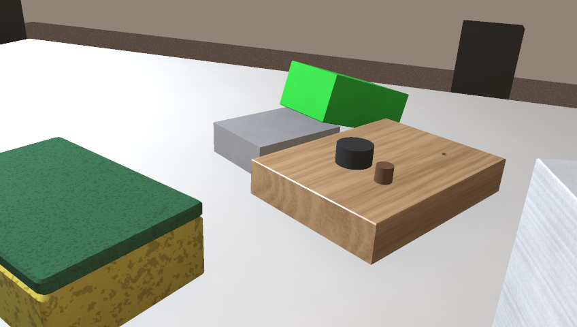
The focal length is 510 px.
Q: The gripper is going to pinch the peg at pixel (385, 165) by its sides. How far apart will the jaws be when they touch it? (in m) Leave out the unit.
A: 0.01
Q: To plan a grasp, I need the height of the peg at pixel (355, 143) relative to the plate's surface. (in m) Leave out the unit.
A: 0.01
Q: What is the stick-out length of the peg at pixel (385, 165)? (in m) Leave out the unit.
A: 0.01
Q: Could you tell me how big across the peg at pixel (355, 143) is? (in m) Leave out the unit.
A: 0.02
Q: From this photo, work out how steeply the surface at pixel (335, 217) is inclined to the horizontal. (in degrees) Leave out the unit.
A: 90
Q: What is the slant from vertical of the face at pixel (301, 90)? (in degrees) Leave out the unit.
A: 18
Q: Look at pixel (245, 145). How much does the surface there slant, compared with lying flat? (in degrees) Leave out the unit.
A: 90
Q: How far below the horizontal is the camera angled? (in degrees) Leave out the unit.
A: 24
